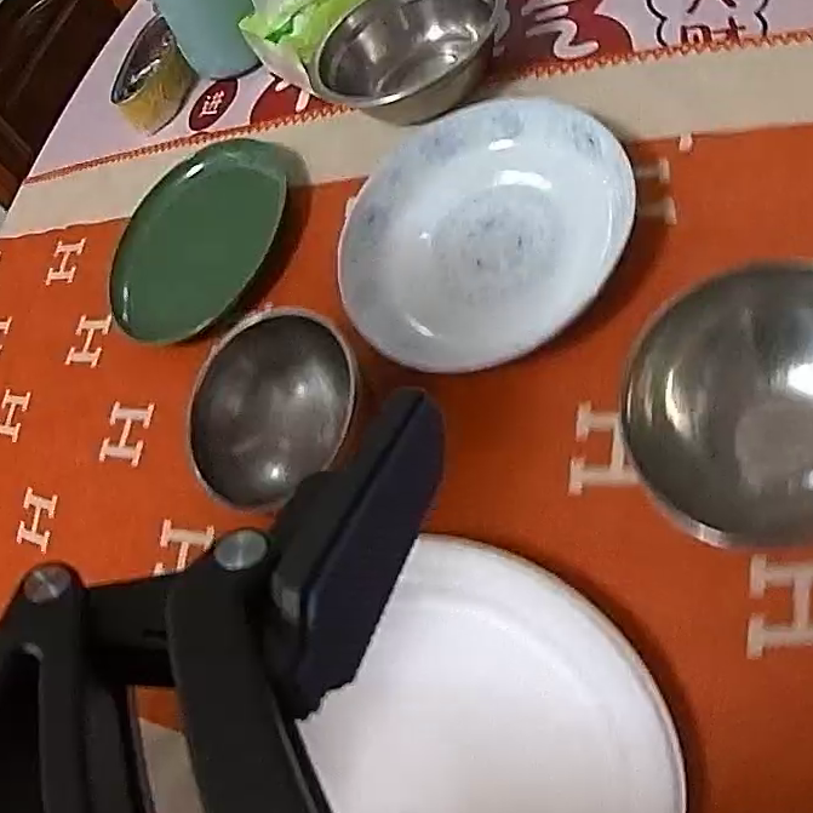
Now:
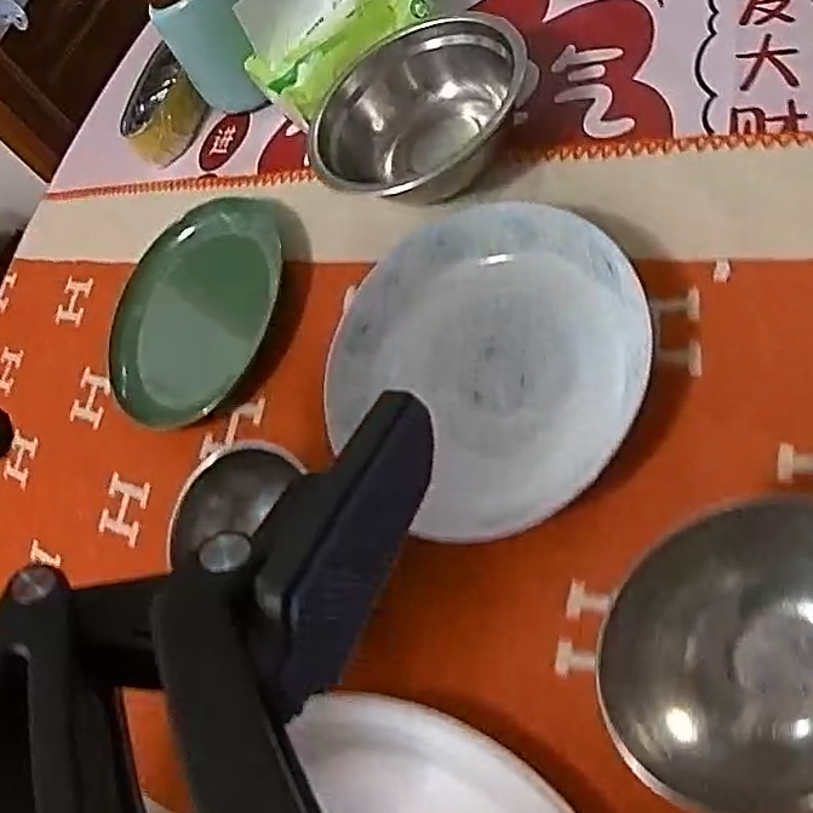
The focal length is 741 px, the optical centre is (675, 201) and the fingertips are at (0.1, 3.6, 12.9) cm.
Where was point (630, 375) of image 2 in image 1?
[616, 226]
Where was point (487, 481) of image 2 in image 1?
[494, 326]
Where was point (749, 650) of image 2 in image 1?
[755, 412]
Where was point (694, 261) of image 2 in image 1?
[661, 138]
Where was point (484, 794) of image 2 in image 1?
[506, 618]
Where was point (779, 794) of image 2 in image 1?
[801, 519]
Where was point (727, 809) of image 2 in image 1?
[751, 537]
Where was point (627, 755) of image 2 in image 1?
[654, 497]
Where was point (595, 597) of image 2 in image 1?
[602, 415]
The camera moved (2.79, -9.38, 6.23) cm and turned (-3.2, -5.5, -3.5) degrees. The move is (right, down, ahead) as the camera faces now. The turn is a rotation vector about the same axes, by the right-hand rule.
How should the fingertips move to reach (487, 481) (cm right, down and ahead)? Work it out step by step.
In image 1: (494, 326)
Lens distortion: too large to triangulate
Estimated depth ≈ 33.2 cm
Right of the camera ≈ -9.1 cm
Down from the camera ≈ 13.5 cm
From the fingertips = (right, down, depth) - fingertips = (-9.1, 13.5, 33.2) - (0.1, 3.6, 12.9) = (-9.2, 9.9, 20.3) cm
Between the fingers? no
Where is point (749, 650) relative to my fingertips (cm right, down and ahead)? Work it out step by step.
In image 1: (755, 412)
Lens distortion: too large to triangulate
Estimated depth ≈ 24.4 cm
Right of the camera ≈ 2.8 cm
Down from the camera ≈ 17.1 cm
From the fingertips = (right, down, depth) - fingertips = (2.8, 17.1, 24.4) - (0.1, 3.6, 12.9) = (2.7, 13.5, 11.5) cm
Between the fingers? no
